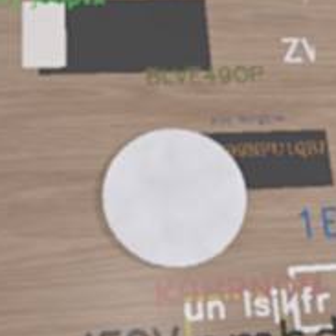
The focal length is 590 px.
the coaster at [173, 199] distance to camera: 15 in
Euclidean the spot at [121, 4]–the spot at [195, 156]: 5 in
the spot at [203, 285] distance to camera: 14 in
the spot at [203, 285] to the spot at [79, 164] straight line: 4 in
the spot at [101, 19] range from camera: 16 in
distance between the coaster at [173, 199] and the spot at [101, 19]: 6 in
